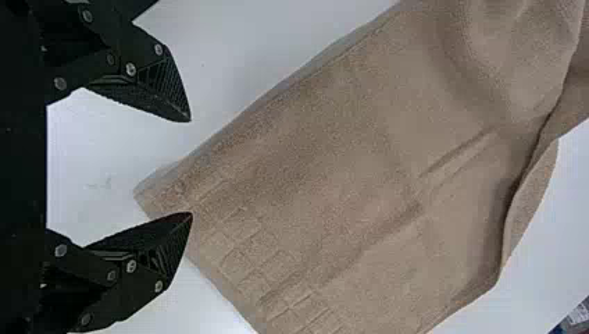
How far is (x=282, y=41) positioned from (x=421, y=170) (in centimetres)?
19.1

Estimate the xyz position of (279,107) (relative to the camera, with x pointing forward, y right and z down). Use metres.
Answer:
(0.273, -0.017, -0.052)

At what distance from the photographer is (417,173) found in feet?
1.04

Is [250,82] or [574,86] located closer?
[250,82]

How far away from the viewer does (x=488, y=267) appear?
36.9 cm

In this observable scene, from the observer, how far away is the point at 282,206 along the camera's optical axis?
286mm

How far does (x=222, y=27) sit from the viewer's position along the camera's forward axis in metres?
0.25

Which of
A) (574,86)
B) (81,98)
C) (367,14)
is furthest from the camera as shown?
(574,86)

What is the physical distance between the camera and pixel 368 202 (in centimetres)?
31.0

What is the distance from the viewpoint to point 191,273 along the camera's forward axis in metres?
0.29

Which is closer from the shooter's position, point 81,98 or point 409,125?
point 81,98

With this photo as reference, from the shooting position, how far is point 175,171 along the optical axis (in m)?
0.26

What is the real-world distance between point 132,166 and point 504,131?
0.38m

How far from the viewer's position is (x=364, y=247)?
1.041 feet

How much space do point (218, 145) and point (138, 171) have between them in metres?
0.07

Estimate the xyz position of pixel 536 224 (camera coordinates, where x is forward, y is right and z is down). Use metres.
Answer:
(0.388, 0.309, 0.077)

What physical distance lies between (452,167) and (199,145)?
0.864ft

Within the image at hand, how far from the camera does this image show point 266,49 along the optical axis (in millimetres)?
261

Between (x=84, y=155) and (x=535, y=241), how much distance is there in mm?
520

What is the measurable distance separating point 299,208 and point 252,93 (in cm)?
11.5

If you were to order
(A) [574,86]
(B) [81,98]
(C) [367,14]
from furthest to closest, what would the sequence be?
1. (A) [574,86]
2. (C) [367,14]
3. (B) [81,98]

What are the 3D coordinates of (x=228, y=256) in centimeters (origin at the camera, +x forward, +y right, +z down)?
(28.3, -6.6, 8.5)
